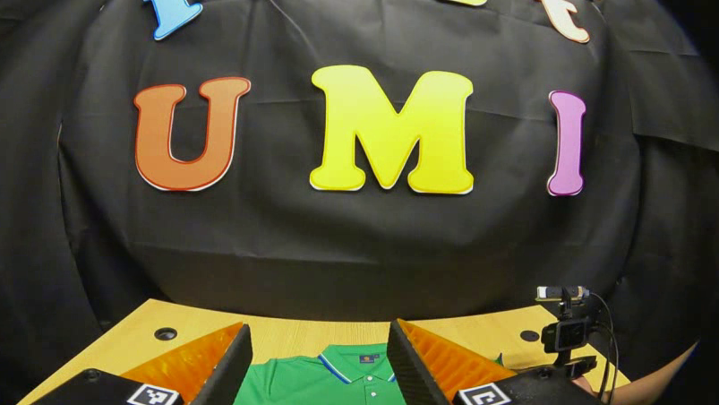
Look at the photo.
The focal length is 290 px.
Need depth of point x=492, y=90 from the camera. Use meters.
0.546 metres
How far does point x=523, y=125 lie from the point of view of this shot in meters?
0.548 metres
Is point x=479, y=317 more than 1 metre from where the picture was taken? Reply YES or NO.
NO
